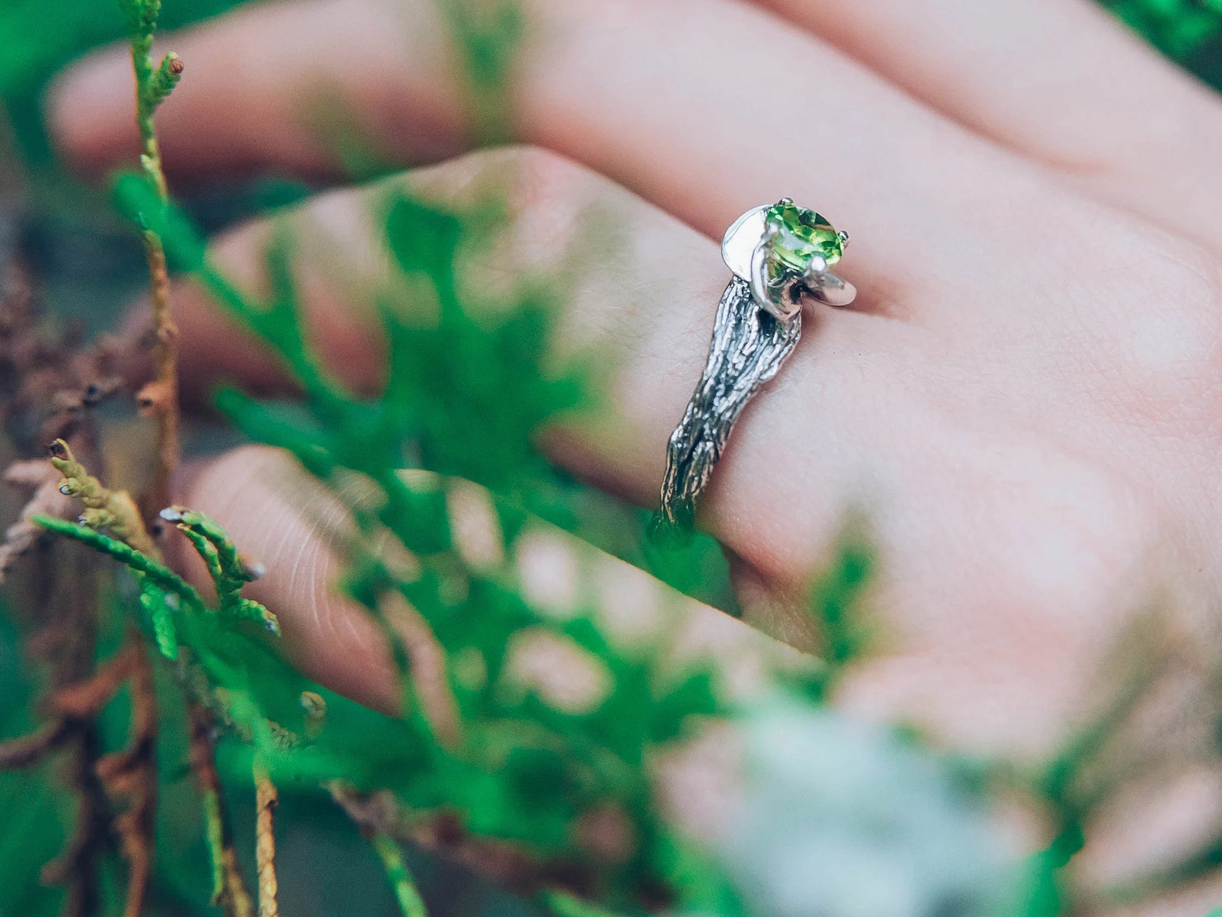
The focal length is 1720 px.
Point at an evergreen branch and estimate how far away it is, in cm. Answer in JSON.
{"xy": [151, 92], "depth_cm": 10.9}
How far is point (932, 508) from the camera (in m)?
0.123
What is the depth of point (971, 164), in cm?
14.2
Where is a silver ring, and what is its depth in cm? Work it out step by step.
Position in the image: (748, 335)
Endpoints: (662, 527), (806, 212)
Size in the image = √((806 - 662)² + (527 - 212)²) = 346 px
Real size ≈ 2.6 cm
Distance = focal length · real size / size in the image = 1720 · 2.6 / 346 = 12.9 cm
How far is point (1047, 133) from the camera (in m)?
0.153
